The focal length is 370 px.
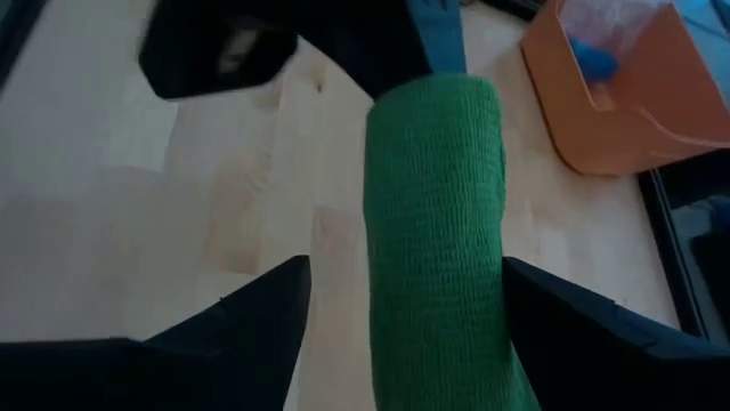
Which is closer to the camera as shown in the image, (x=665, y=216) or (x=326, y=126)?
(x=326, y=126)

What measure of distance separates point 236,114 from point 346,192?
4.92 inches

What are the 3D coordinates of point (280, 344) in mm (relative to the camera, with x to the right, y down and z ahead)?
(-19, 30, 81)

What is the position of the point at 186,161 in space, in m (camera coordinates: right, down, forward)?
(-0.153, -0.039, 0.312)

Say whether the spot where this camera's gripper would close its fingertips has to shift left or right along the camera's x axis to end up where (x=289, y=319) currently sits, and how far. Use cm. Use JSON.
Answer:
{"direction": "left", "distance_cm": 2.9}

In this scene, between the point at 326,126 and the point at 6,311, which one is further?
the point at 326,126

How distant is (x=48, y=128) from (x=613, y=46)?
0.68 metres

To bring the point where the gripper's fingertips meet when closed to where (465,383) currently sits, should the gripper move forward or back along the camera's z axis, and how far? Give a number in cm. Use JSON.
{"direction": "back", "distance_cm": 1.9}

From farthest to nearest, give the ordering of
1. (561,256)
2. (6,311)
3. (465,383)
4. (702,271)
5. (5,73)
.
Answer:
1. (702,271)
2. (561,256)
3. (5,73)
4. (6,311)
5. (465,383)

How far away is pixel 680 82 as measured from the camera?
495mm

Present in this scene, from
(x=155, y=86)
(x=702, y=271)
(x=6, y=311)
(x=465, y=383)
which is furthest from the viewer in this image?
(x=702, y=271)

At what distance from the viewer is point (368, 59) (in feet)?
0.34

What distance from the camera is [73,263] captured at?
0.26m

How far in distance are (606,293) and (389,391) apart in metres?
0.44

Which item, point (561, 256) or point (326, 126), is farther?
point (561, 256)

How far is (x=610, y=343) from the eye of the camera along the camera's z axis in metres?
0.06

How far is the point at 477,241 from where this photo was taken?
0.305 feet

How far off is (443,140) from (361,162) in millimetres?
284

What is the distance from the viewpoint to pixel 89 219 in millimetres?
270

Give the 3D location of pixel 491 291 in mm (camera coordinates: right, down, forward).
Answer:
(32, 22, 95)

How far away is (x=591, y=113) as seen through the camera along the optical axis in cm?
43.3

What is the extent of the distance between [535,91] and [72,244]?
55.4 centimetres

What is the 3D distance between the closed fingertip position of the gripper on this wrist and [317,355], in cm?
21.5

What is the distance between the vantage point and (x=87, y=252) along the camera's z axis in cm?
26.2

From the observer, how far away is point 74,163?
0.919ft

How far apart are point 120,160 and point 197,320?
0.29m

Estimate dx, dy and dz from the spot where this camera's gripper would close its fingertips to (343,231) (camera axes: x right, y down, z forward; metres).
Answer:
(-0.033, 0.003, 0.233)
